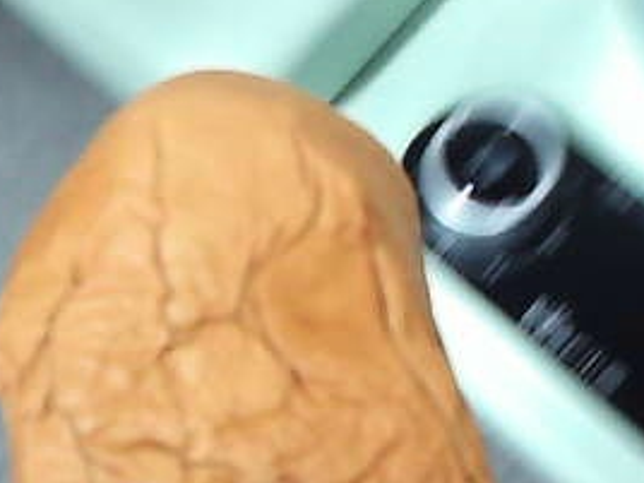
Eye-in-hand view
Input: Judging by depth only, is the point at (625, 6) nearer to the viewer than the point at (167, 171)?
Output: No.
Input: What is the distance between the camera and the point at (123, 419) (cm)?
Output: 9.6
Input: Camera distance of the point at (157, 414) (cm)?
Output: 9.6
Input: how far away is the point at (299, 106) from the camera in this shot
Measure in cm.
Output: 11.2
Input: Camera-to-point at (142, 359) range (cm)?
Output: 9.7
